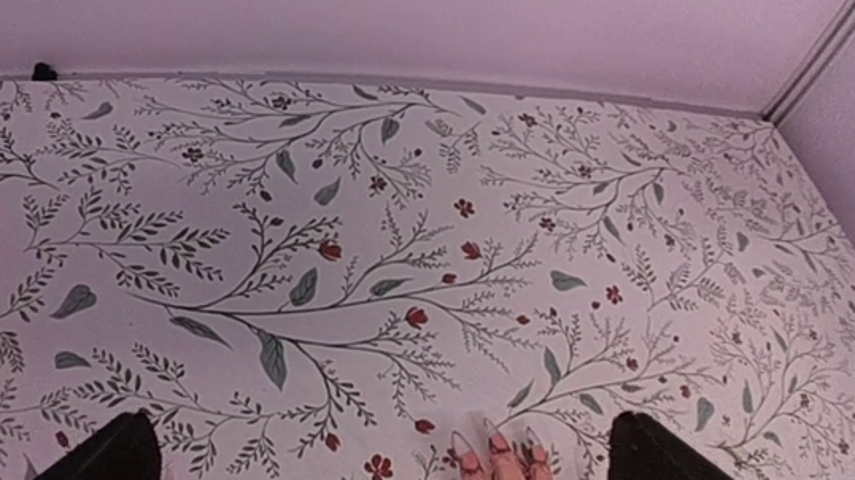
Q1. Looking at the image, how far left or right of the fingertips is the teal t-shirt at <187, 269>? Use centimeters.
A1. Not visible.

Q2. How far away does the nails at <499, 442> sit from the point where this was shot? Use centimeters.
A2. 28.8

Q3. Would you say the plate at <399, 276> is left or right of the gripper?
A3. No plate in this image.

